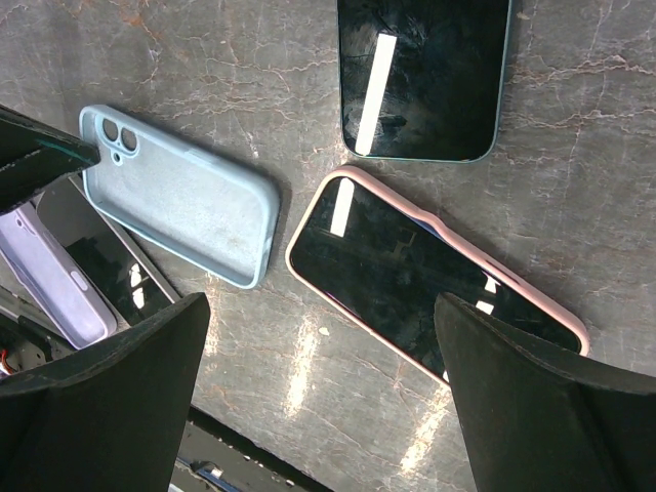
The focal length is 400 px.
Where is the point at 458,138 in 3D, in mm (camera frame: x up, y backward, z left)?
(47, -174, -58)

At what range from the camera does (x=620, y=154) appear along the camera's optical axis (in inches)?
6.23

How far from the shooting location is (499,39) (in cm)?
15.3

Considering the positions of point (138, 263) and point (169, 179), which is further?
point (138, 263)

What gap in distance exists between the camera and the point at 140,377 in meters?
0.096

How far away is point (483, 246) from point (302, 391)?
17.0 centimetres

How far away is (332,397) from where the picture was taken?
28.1cm

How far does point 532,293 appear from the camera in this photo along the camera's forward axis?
184 millimetres

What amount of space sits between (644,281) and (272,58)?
201mm

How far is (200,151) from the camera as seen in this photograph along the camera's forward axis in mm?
241

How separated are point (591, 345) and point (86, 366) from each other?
0.211 m

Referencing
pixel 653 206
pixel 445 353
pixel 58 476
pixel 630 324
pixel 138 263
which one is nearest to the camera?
pixel 58 476

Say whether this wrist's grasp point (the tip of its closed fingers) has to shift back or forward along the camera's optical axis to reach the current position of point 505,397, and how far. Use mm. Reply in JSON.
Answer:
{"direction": "back", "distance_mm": 57}

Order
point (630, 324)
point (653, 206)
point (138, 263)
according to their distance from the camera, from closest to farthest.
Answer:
point (653, 206), point (630, 324), point (138, 263)

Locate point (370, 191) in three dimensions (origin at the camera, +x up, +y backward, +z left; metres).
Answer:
(0.027, -0.196, -0.022)

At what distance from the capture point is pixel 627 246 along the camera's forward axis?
0.170 meters

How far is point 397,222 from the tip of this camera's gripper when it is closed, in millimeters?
68

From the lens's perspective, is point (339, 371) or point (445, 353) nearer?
point (445, 353)

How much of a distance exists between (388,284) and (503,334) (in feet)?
0.370

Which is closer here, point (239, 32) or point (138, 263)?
point (239, 32)

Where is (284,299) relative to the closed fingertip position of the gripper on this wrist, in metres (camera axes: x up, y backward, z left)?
(-0.014, -0.114, 0.025)

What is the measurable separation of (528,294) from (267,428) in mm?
238

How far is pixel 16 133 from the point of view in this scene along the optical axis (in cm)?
22.2

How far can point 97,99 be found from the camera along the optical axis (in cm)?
26.3

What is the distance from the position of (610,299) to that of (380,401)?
0.147 meters

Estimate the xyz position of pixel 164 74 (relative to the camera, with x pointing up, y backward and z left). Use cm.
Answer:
(10.1, -23.3, 9.5)

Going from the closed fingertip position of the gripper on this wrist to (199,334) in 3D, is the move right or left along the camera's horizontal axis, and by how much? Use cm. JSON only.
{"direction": "left", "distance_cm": 4.2}
